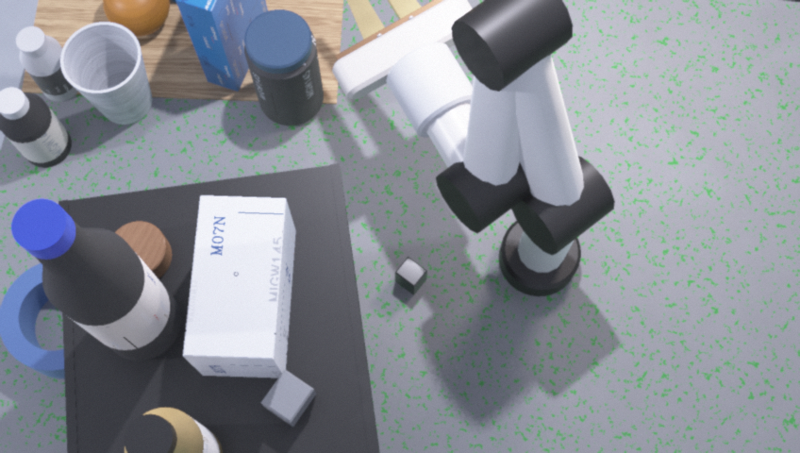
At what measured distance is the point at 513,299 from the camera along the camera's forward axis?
3.429 feet

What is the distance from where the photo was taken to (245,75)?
3.700 ft

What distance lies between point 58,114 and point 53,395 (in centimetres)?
32.1

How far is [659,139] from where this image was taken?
43.57 inches

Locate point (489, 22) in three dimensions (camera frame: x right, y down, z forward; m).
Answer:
(0.066, -0.152, 0.729)

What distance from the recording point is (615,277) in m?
1.053

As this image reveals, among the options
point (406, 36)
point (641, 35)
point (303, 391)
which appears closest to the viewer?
point (303, 391)

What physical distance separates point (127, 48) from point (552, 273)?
1.696 feet

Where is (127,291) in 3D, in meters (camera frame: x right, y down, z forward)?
(-0.173, 0.041, 0.621)

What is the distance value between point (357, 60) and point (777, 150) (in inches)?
20.06

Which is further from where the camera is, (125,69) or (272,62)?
(125,69)

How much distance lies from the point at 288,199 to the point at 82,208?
0.165m

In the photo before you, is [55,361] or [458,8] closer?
[458,8]

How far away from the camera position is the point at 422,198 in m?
1.083

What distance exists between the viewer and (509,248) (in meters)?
1.027

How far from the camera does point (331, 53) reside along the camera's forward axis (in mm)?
1139

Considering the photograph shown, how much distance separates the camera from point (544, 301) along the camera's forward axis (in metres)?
1.045

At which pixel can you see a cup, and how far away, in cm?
[106,68], 109.6 cm
